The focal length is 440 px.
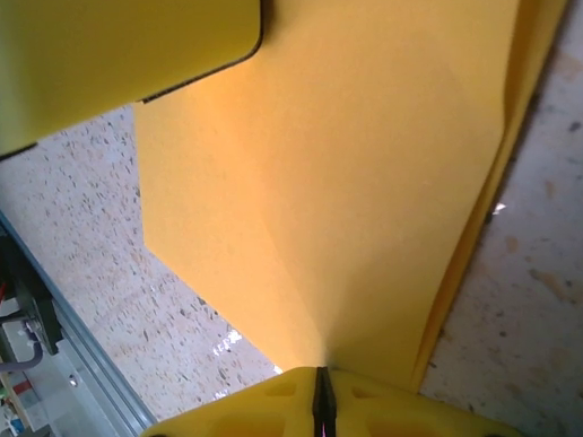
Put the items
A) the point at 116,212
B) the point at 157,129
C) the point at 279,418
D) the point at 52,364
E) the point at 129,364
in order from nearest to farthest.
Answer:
the point at 279,418 → the point at 157,129 → the point at 116,212 → the point at 129,364 → the point at 52,364

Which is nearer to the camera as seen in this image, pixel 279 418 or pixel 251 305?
pixel 279 418

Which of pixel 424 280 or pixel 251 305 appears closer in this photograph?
pixel 424 280

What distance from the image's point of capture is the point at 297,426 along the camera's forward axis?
65 millimetres

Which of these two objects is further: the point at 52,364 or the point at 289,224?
the point at 52,364

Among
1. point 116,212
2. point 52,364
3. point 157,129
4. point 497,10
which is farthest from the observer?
point 52,364

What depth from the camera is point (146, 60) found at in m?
0.06

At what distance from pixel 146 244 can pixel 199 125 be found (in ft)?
0.20

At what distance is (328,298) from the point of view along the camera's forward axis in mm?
83

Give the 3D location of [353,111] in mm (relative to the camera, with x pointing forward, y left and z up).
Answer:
(63, -9, 15)

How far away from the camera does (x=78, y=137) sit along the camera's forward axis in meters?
0.16

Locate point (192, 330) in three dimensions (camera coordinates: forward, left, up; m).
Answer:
(0.141, 0.031, -0.035)

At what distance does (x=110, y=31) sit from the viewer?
51 mm

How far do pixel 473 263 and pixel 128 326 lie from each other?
17.4 centimetres

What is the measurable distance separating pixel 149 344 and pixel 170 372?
0.01 metres

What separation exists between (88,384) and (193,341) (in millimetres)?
221

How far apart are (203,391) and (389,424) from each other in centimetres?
10.1

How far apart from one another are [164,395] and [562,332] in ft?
0.58

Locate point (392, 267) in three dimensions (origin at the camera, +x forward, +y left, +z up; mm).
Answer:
(68, -16, -8)

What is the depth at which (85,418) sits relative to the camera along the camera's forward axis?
15.27 inches

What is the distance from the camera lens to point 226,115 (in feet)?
0.29

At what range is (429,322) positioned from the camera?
6.6cm

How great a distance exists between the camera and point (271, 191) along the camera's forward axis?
0.277ft
